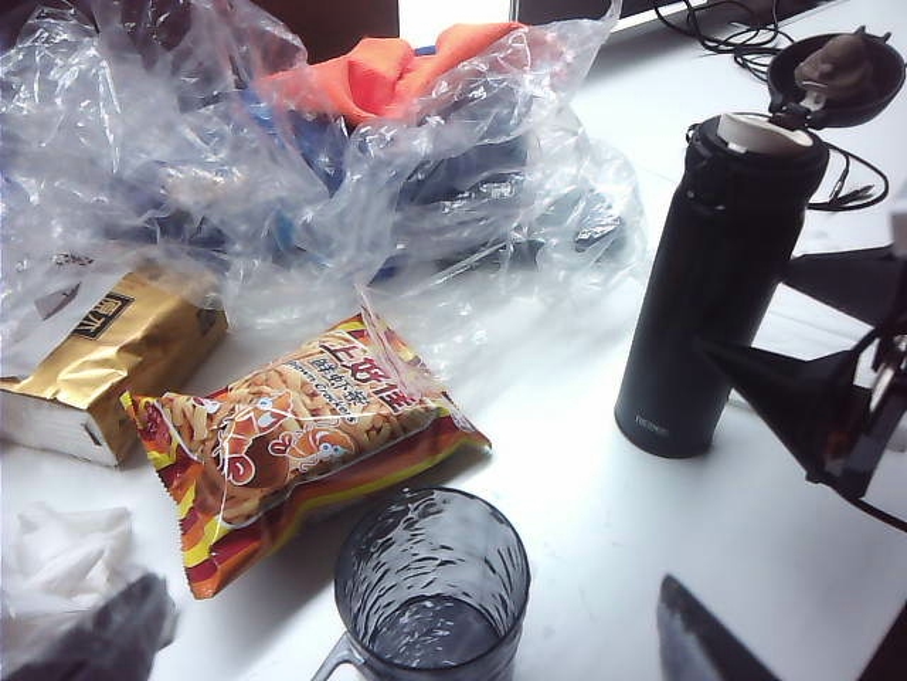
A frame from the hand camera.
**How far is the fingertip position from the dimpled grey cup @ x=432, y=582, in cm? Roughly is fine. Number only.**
24

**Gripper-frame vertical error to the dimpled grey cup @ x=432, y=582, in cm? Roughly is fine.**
down by 18

